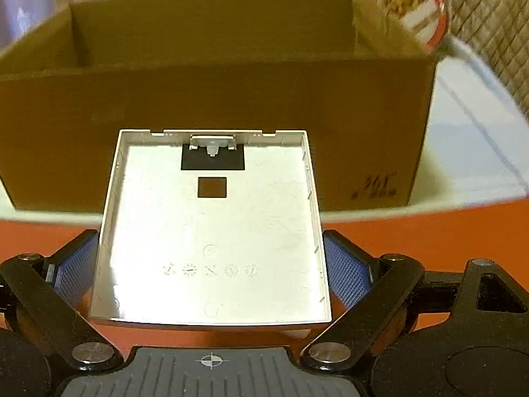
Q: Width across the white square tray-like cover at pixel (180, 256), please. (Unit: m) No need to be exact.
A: 0.08 meters
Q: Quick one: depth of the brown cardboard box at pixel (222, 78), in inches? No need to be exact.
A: 9 inches
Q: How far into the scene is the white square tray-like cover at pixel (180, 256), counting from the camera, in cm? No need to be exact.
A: 13 centimeters
